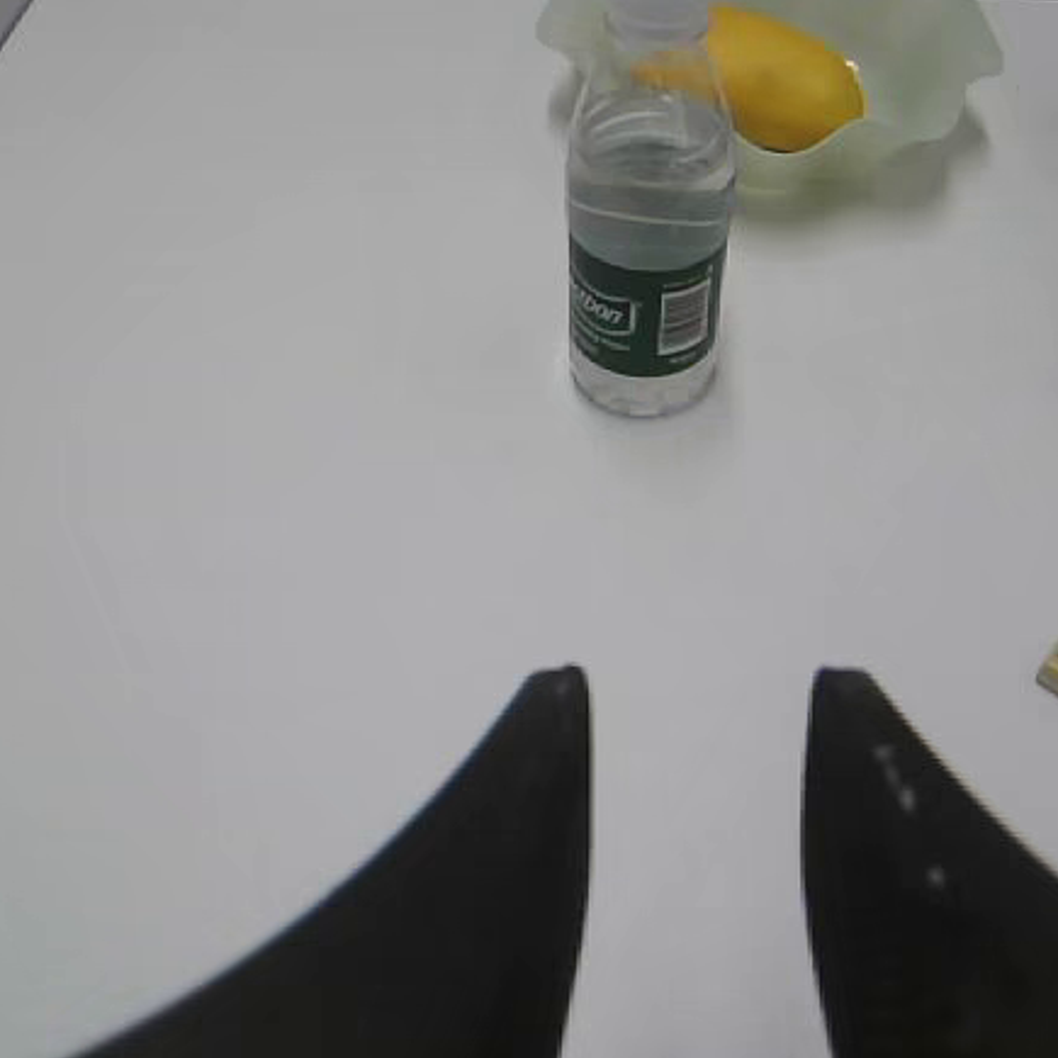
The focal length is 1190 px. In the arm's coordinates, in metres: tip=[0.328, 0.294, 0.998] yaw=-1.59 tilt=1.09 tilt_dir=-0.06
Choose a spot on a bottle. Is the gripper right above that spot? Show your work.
Bottle: pixel (650, 210)
Spot straight below the gripper: below the picture
Error right in the picture: about 0.000 m
Error up in the picture: about 0.263 m
Picture right, in the arm's axes = (cos(yaw), sin(yaw)) = (cos(-1.59), sin(-1.59)) = (-0.019, -1.000)
Picture up, in the arm's axes = (-sin(yaw), cos(yaw)) = (1.000, -0.019)
Move = error right * picture right + error up * picture up = 0.000 * (-0.019, -1.000) + 0.263 * (1.000, -0.019) = (0.263, -0.005) m
Goal = tip + move = (0.328, 0.294) + (0.263, -0.005) = (0.591, 0.289) m
Distance to move = sqrt(0.263^2 + (-0.005)^2) = 0.263 m
Lined up (within 0.02 m)? 0.263 >= 0.02, so no
